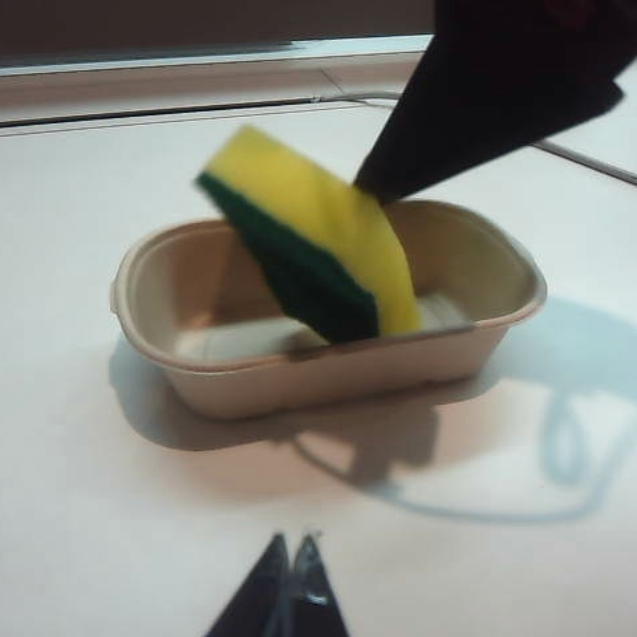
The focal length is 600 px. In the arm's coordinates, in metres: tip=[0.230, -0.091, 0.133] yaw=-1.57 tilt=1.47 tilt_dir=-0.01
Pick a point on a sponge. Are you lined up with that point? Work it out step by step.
Sponge: at (317, 232)
Spot straight below the gripper: below the picture
Offset right in the picture ≈ -0.003 m
Offset up in the picture ≈ 0.129 m
Picture right, in the arm's axes = (cos(yaw), sin(yaw)) = (cos(-1.57), sin(-1.57)) = (0.001, -1.000)
Picture up, in the arm's axes = (-sin(yaw), cos(yaw)) = (1.000, 0.001)
Move = offset right × picture right + offset up × picture up = -0.003 × (0.001, -1.000) + 0.129 × (1.000, 0.001) = (0.129, 0.003) m
Goal = tip + move = (0.230, -0.091) + (0.129, 0.003) = (0.359, -0.088) m
Distance to move = √(0.129² + 0.003²) = 0.129 m
Lined up (within 0.02 m)? 0.129 ≥ 0.02, so no
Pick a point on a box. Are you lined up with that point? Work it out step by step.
Box: at (317, 378)
Spot straight below the gripper: below the picture
Offset right in the picture ≈ -0.003 m
Offset up in the picture ≈ 0.131 m
Picture right, in the arm's axes = (cos(yaw), sin(yaw)) = (cos(-1.57), sin(-1.57)) = (0.001, -1.000)
Picture up, in the arm's axes = (-sin(yaw), cos(yaw)) = (1.000, 0.001)
Move = offset right × picture right + offset up × picture up = -0.003 × (0.001, -1.000) + 0.131 × (1.000, 0.001) = (0.131, 0.003) m
Goal = tip + move = (0.230, -0.091) + (0.131, 0.003) = (0.361, -0.088) m
Distance to move = √(0.131² + 0.003²) = 0.131 m
Lined up (within 0.02 m)? 0.131 ≥ 0.02, so no
